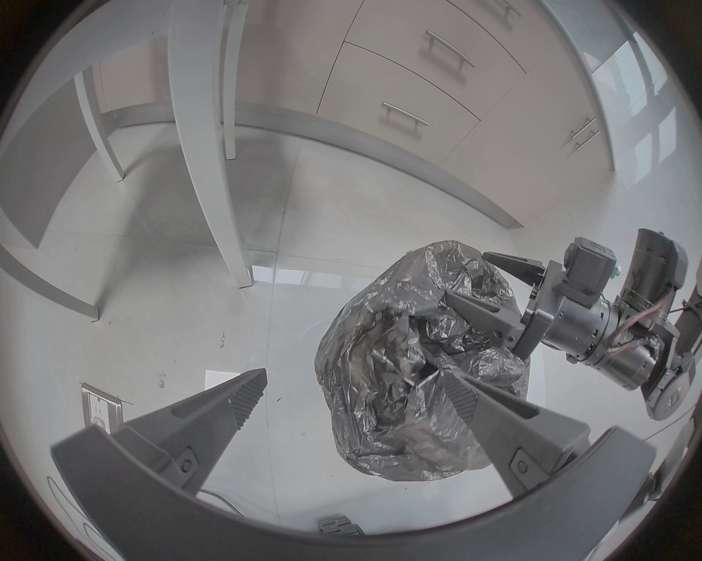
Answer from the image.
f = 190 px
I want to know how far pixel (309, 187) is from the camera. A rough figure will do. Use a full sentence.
Pixel (309, 187) appears at a camera distance of 469 millimeters.

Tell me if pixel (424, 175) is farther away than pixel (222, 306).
yes

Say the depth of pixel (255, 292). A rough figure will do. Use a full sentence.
The distance from the camera to pixel (255, 292) comes out to 328 millimeters.

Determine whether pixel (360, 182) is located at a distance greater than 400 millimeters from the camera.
yes

